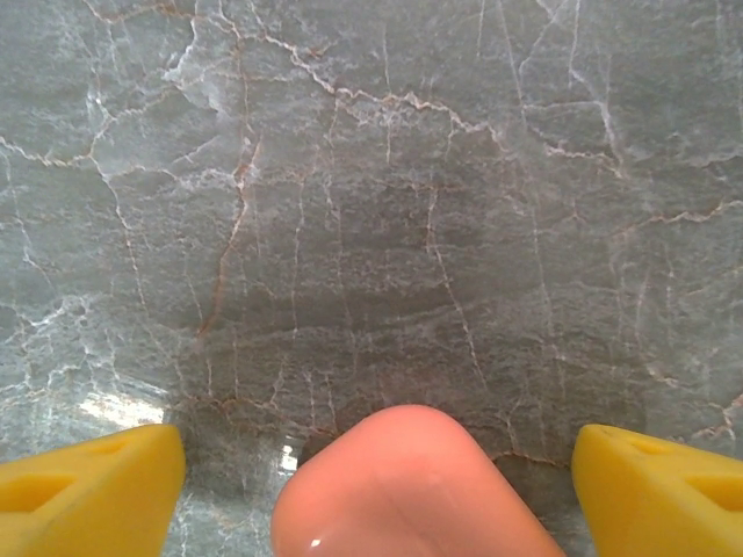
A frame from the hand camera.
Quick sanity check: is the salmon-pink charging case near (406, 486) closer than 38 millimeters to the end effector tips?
Yes
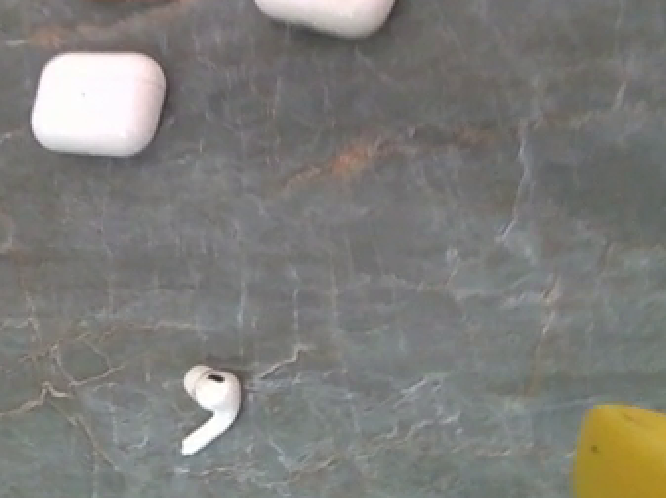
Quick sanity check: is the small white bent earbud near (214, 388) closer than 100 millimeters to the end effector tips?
No
